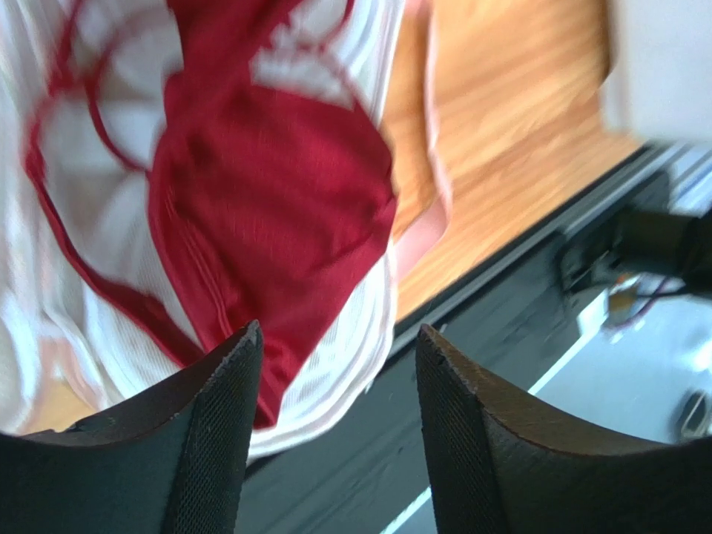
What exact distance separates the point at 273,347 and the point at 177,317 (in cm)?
4.6

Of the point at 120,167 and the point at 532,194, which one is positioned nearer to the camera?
the point at 120,167

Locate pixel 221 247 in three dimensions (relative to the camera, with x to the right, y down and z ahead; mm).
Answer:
(-59, -9, 209)

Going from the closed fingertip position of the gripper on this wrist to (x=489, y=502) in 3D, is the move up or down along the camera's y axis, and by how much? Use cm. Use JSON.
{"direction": "down", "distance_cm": 1.7}

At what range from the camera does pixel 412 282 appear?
1.072ft

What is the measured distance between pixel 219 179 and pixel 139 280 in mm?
56

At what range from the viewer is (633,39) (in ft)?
1.216

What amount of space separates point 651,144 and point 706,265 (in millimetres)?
165

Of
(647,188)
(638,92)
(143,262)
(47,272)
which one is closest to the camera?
(47,272)

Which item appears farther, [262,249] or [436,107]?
[436,107]

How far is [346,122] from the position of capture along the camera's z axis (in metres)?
0.238

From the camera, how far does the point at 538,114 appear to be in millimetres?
371

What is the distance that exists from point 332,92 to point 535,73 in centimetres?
19.9

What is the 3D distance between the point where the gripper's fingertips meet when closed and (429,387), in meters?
0.036

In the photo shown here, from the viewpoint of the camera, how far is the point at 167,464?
0.068m

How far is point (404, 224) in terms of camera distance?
1.025ft

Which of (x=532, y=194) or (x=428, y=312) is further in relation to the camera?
(x=532, y=194)

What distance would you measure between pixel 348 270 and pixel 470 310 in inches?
6.24

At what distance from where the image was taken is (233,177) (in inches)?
8.17

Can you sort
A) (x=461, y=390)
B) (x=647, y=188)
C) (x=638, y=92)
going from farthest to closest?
(x=647, y=188), (x=638, y=92), (x=461, y=390)

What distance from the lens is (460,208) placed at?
0.341 meters

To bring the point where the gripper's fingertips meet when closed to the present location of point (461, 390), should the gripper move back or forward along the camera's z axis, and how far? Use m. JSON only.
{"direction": "back", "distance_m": 0.055}

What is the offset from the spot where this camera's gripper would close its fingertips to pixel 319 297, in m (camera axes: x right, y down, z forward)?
(-0.012, -0.005, 0.086)

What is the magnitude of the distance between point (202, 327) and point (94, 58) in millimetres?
114

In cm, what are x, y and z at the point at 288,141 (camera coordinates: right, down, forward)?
(-3.1, -5.7, 21.8)

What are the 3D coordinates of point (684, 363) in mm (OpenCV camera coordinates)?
(442, 129, 655)

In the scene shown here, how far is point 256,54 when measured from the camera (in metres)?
0.209
